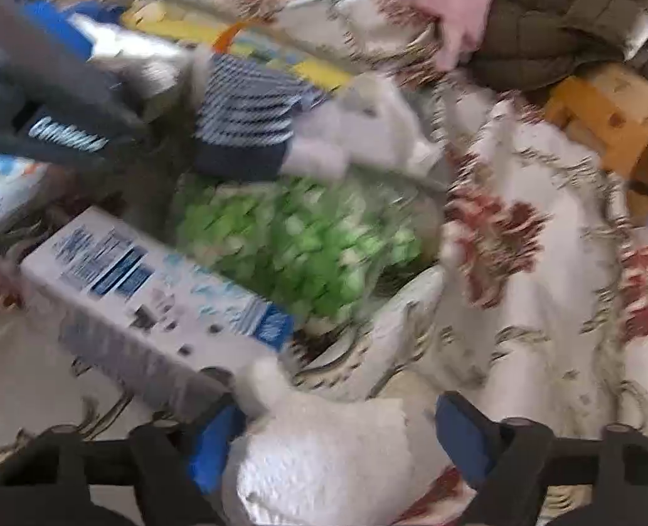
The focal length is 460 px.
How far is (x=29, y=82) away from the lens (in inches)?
2.75

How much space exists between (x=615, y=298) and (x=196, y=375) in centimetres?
28.5

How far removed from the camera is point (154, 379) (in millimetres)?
165

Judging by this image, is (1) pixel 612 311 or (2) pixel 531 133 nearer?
(1) pixel 612 311

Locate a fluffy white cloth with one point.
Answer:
[330, 465]

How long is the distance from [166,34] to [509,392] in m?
0.479

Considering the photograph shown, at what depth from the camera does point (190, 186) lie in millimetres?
196

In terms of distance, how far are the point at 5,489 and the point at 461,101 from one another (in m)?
0.697

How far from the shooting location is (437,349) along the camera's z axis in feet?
0.864

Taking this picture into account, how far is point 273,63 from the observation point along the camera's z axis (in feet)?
1.620

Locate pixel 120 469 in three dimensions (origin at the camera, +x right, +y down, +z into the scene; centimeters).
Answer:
(-4.0, 3.9, 7.7)

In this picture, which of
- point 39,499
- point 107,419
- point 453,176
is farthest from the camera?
point 453,176

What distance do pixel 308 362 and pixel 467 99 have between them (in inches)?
22.37

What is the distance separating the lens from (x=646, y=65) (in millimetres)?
574

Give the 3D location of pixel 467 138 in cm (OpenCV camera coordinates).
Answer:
(18.1, -16.0, 55.7)

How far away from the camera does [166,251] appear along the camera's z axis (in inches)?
7.80

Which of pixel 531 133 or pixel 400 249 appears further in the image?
pixel 531 133

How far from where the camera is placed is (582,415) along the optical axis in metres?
0.236
